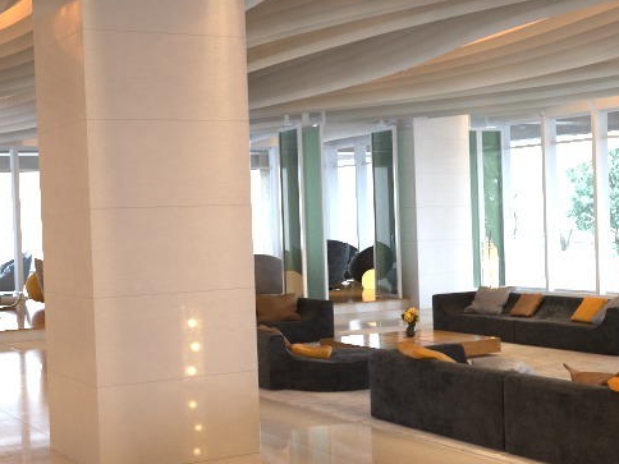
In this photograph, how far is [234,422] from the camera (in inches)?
333

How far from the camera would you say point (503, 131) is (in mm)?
22321

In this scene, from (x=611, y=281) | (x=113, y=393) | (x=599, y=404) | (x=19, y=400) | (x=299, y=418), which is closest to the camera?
(x=599, y=404)

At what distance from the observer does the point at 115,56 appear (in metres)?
8.03

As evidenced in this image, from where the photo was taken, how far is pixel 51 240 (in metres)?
8.79

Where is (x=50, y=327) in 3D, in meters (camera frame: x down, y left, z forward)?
(0.75, 2.02, 8.92)

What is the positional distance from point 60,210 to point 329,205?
20.1 m

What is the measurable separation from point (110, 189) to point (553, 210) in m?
14.6

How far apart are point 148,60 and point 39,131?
4.43 feet

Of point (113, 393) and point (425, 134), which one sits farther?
point (425, 134)

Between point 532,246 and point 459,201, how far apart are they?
6.29 ft

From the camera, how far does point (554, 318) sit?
14746mm

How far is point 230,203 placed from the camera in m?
8.45

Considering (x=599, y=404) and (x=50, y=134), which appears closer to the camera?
(x=599, y=404)

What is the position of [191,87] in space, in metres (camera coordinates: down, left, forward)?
(-1.05, 0.86, 8.31)

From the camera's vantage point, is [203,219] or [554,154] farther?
[554,154]

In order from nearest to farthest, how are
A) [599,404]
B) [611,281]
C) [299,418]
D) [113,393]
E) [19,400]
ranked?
[599,404] < [113,393] < [299,418] < [19,400] < [611,281]

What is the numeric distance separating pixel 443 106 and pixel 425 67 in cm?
314

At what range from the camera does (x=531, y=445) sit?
7.84 m

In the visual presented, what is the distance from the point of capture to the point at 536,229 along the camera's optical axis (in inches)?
862

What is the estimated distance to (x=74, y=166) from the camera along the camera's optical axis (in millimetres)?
8207

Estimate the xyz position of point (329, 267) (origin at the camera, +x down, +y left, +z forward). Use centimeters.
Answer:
(75, -42, 2375)

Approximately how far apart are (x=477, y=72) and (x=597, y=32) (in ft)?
9.76
